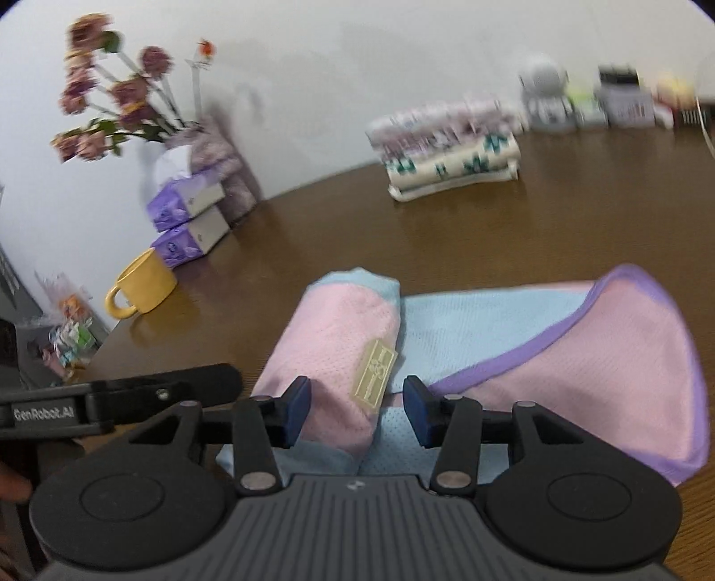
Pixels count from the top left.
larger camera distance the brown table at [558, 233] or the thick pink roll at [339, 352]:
The brown table
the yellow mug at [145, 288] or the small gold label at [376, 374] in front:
The small gold label
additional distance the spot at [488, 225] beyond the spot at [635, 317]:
142 mm
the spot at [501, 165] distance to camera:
342 mm
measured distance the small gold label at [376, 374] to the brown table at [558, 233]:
199 mm
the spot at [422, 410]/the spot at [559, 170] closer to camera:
The spot at [422, 410]
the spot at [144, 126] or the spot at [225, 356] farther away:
The spot at [144, 126]
